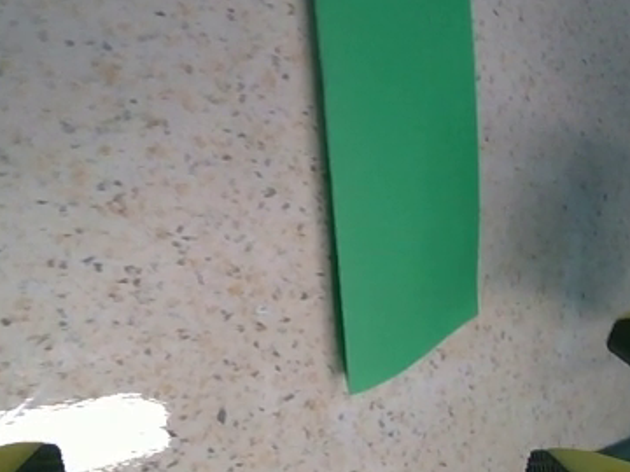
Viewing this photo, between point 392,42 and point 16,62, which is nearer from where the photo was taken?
point 16,62

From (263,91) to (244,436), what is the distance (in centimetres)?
11.2

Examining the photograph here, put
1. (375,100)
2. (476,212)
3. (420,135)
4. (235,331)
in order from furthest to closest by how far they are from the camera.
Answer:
(476,212) > (420,135) > (375,100) > (235,331)

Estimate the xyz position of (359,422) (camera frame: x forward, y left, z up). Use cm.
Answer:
(26.4, -1.7, -7.2)

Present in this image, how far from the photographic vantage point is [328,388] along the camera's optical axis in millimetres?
250

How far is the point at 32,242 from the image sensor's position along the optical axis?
0.17 m

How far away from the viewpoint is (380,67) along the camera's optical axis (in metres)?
0.25

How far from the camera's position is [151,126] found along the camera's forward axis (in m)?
0.19

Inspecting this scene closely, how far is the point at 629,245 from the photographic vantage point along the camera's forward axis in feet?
1.39

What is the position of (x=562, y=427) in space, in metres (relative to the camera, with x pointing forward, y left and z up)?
(0.390, -0.139, -0.108)

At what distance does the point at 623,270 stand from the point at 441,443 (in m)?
0.19

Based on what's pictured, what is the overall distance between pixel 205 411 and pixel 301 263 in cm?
5.9

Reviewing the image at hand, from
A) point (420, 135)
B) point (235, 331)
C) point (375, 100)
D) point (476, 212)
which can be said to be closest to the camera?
point (235, 331)

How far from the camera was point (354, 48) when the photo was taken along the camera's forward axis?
0.24 meters

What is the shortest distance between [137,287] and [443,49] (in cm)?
15.9

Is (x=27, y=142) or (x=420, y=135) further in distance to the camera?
(x=420, y=135)

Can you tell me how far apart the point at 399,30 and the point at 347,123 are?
0.145ft

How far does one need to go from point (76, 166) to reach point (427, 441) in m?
0.20

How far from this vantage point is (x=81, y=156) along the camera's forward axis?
0.17 metres

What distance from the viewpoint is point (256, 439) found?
22.8 centimetres

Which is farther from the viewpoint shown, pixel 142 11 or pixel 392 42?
pixel 392 42

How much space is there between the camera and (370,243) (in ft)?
0.83

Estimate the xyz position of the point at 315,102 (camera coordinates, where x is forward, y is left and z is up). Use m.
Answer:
(0.230, 0.000, 0.045)
